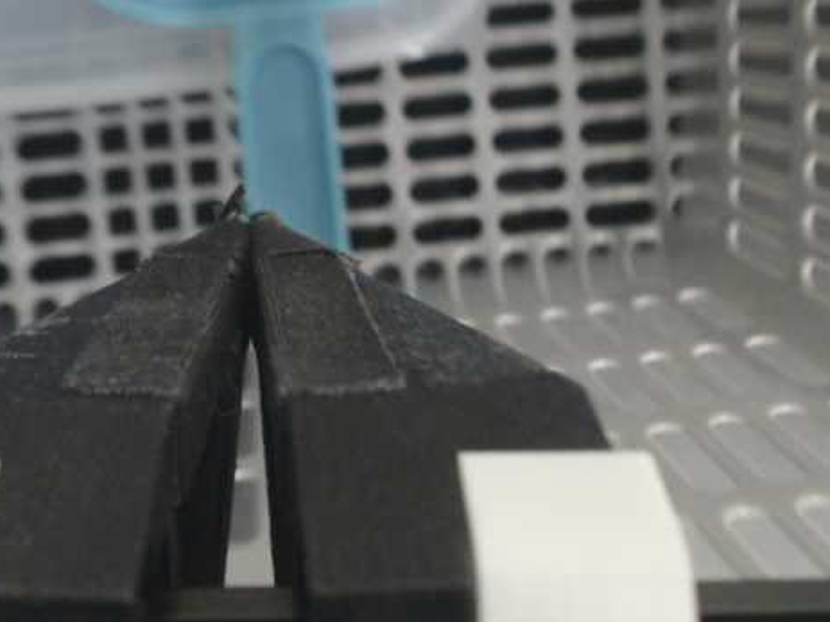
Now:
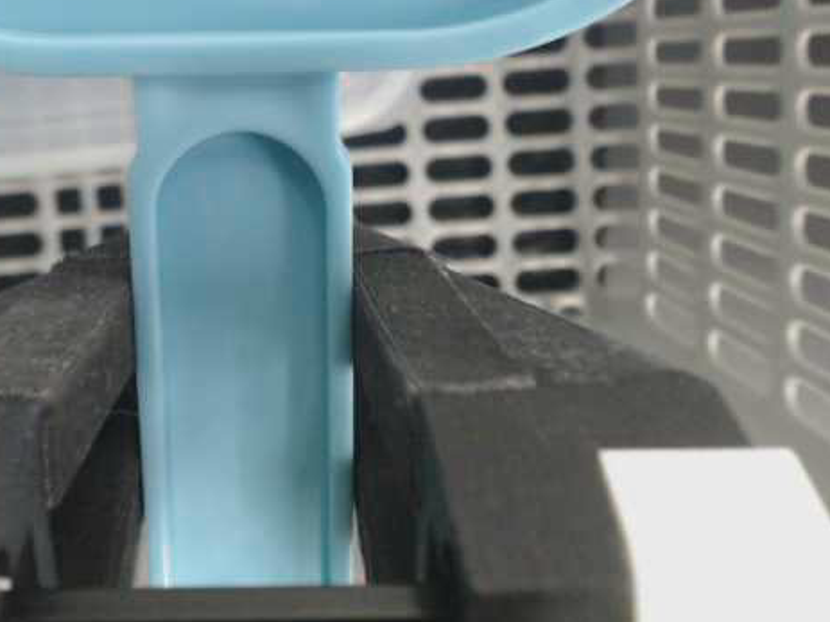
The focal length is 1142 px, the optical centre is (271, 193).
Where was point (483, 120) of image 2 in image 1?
[550, 46]
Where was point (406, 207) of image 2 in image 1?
[468, 139]
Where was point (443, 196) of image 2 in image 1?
[508, 126]
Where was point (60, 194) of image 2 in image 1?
[103, 130]
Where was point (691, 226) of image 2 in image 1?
[779, 149]
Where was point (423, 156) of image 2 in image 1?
[487, 85]
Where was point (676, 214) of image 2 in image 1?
[762, 137]
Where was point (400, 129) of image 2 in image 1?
[462, 57]
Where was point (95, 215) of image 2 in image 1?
[141, 154]
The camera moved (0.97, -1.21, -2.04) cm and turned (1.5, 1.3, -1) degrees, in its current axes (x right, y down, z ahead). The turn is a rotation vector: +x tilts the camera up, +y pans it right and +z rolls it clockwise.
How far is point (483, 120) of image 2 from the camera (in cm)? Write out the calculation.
In image 1: (550, 46)
Lens distortion: small
Without the rotation = (550, 46) rotated by (-1.5, -1.3, 1) degrees = (524, 82)
Parallax in x = 524 − 483 = 41 px
Pixels from centre = 524 − 271 = 253 px
Depth = (focal length × move right − pixels from centre × move ahead) ÷ parallax = (1142 × 0.97 − 253 × (-2.04)) ÷ 41 = (1107.74 − (-516.12)) ÷ 41 = 1623.86 ÷ 41 = 39.6 cm
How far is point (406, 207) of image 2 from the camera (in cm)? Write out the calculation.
In image 1: (468, 139)
Lens distortion: small
Without the rotation = (468, 139) rotated by (-1.5, -1.3, 1) degrees = (442, 172)
Parallax in x = 442 − 406 = 36 px
Pixels from centre = 442 − 271 = 171 px
Depth = (focal length × move right − pixels from centre × move ahead) ÷ parallax = (1142 × 0.97 − 171 × (-2.04)) ÷ 36 = (1107.74 − (-348.84)) ÷ 36 = 1456.58 ÷ 36 = 40.5 cm
